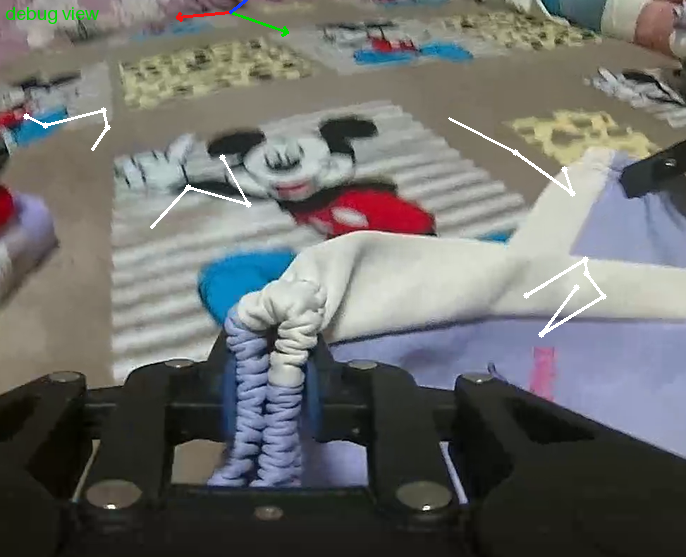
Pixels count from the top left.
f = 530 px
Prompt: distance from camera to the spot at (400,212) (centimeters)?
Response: Approx. 36.9 cm

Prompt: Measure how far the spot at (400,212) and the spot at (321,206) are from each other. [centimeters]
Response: Approx. 5.7 cm

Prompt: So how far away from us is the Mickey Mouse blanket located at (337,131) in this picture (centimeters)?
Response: Approx. 48.7 cm

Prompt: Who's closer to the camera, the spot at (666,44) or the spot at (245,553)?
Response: The spot at (245,553)

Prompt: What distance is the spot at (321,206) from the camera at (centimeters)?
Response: Approx. 37.7 cm

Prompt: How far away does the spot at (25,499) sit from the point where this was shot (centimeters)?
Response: Approx. 5.4 cm

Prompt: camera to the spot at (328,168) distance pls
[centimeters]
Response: Approx. 42.5 cm

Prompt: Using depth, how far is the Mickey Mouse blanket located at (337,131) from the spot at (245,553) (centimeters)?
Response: Approx. 46.5 cm

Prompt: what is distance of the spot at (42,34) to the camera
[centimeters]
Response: Approx. 99.4 cm

